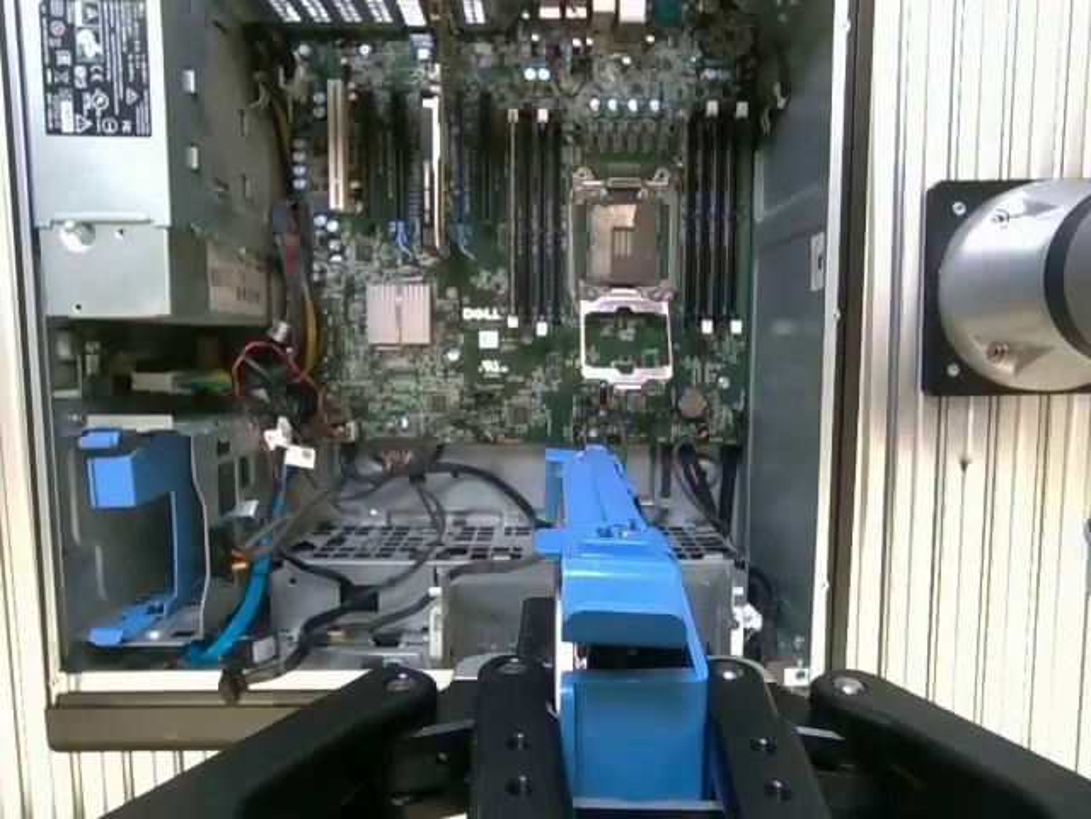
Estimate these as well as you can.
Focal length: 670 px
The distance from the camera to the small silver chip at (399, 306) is 46.7 centimetres.
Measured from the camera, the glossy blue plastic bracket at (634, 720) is 9.4 centimetres away.
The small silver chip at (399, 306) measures 4.4 centimetres across.
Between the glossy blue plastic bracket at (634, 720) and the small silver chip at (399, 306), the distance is 40.9 centimetres.
